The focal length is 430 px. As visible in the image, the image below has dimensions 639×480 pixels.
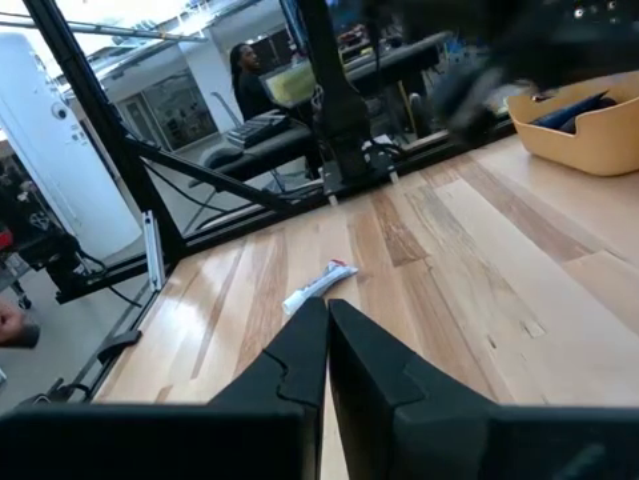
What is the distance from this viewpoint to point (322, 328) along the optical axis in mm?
86

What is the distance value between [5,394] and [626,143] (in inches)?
121.92

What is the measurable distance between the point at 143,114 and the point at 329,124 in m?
4.861

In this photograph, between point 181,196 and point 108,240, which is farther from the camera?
point 108,240

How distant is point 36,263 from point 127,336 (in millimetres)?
364

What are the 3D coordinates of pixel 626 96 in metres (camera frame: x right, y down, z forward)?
(0.388, -0.182, 0.581)

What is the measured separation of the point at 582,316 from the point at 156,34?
17.775 feet

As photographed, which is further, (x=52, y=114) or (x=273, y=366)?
(x=52, y=114)

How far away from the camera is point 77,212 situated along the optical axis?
3851mm

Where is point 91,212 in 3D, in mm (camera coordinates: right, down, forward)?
(-2168, -259, 3940)

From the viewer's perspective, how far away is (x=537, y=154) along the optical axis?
596 millimetres

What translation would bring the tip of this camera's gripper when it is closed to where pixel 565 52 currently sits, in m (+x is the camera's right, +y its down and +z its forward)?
(0.135, -0.124, 0.143)

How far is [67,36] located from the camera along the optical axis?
2.173 feet

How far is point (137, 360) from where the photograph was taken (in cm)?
51.0

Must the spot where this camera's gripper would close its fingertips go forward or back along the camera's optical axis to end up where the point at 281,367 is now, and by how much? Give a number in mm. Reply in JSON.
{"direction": "back", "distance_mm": 40}

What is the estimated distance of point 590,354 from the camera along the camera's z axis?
0.297 meters

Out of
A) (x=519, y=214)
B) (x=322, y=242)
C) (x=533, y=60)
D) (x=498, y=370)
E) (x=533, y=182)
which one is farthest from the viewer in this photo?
(x=322, y=242)

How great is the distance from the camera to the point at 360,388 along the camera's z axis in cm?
7.5

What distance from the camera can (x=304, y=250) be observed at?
0.625 m

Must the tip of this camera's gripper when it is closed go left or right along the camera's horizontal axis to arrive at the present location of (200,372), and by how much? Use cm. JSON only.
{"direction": "left", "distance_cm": 12.6}

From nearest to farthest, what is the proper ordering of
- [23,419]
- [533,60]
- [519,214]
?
[23,419] → [533,60] → [519,214]

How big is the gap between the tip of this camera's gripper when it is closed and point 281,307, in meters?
0.399

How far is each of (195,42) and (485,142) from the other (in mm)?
4946

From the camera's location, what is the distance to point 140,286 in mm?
766

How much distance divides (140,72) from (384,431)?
18.155 feet

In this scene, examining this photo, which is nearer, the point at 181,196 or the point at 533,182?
the point at 533,182

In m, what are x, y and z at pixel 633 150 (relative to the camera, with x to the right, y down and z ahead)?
(0.314, -0.090, 0.460)
